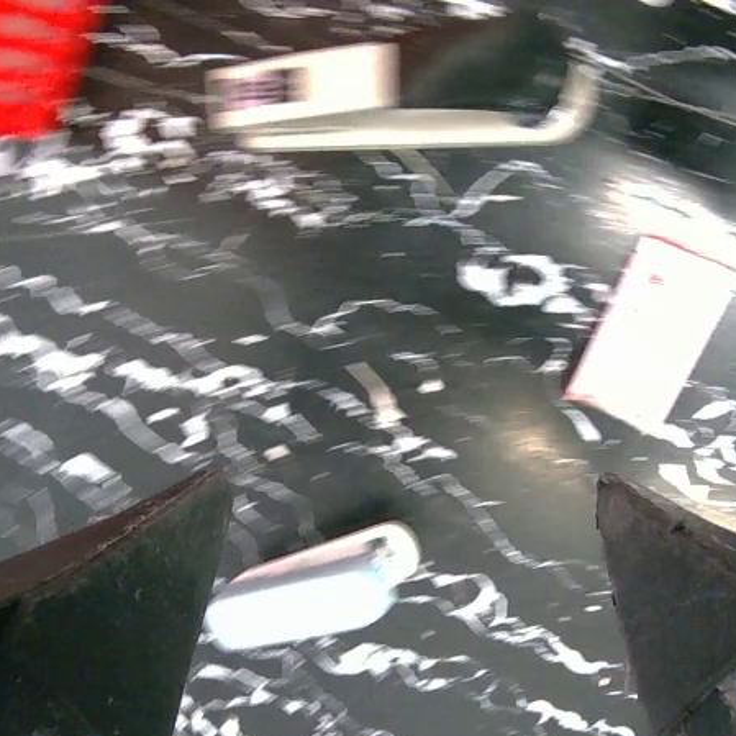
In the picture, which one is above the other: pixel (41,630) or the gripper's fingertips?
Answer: the gripper's fingertips
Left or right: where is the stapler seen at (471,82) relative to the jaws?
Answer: right
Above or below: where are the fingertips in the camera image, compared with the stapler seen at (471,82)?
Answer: below
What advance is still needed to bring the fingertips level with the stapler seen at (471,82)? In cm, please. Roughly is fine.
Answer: 14
